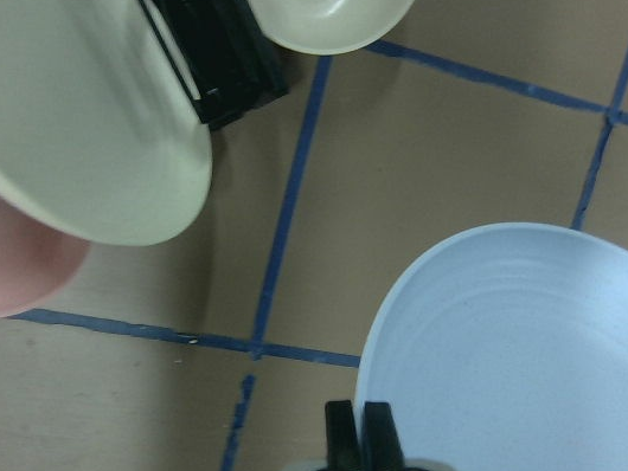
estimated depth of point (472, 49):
42.1 centimetres
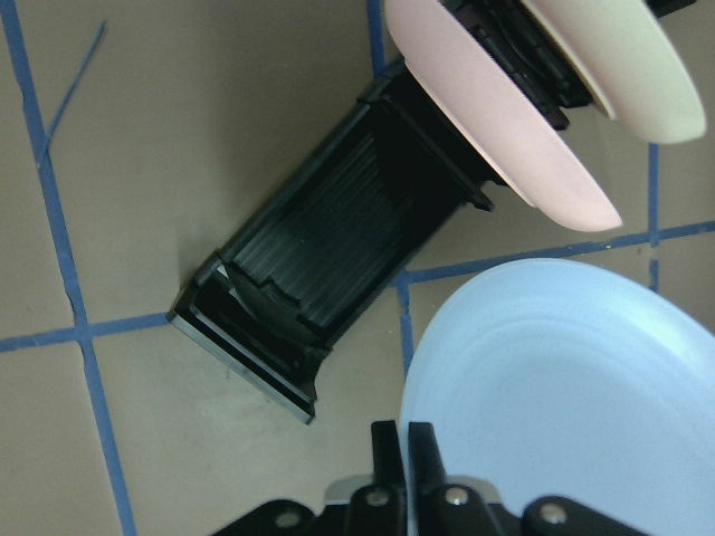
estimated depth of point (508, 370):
21.8 centimetres
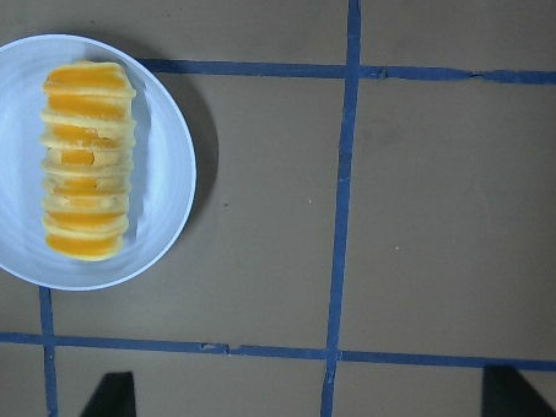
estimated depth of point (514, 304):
47.9 centimetres
